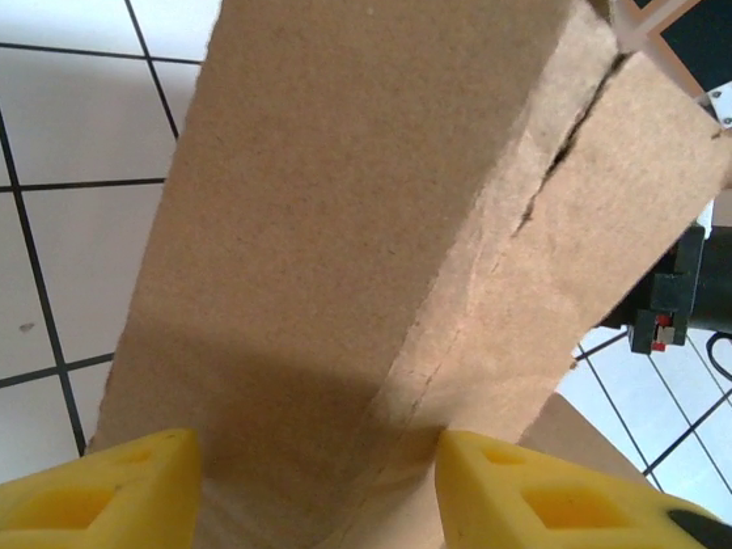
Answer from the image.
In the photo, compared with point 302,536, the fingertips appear higher.
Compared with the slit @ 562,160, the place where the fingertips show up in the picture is lower.
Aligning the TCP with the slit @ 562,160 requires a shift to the right.
